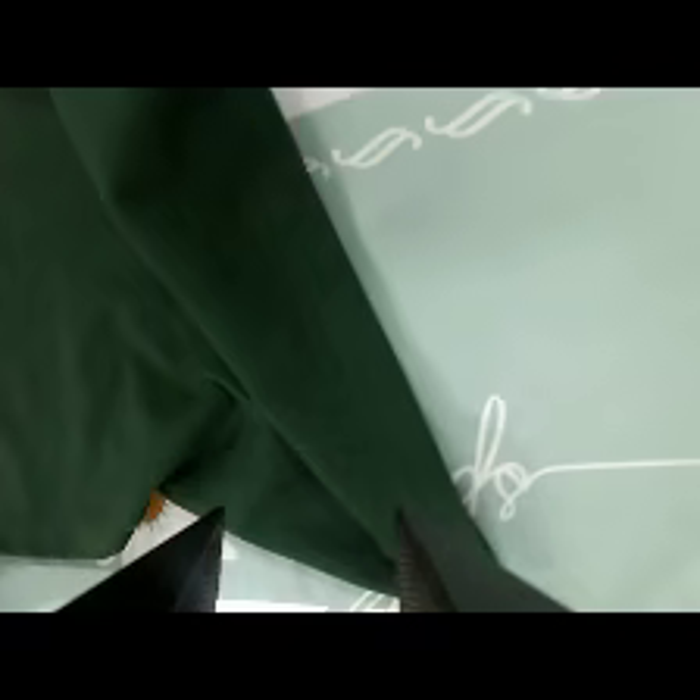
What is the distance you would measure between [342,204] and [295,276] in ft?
0.101

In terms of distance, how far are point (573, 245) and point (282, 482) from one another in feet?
0.481

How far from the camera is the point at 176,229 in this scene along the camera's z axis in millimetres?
273

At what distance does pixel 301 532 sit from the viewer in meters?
0.301

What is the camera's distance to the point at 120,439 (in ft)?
1.131

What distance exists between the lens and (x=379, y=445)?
0.269 metres

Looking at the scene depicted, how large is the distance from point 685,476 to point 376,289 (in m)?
0.118

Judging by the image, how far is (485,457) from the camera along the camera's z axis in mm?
258

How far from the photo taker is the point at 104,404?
344mm

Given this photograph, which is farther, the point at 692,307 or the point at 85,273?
the point at 85,273

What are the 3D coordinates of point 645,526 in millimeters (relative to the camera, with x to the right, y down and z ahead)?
(112, 45, 236)

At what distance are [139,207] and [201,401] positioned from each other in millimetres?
86

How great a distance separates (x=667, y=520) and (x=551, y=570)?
0.144 ft

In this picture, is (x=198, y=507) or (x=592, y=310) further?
(x=198, y=507)

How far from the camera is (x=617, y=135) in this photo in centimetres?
20.8

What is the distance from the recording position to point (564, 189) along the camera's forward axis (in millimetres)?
220

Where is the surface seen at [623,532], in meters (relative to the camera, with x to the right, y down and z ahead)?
(0.107, 0.048, 0.240)

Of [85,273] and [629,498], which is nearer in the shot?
[629,498]

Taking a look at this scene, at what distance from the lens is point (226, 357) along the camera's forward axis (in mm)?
279

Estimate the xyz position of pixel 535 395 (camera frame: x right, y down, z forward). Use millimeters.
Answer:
(78, 2, 241)

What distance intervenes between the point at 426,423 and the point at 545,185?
0.301ft
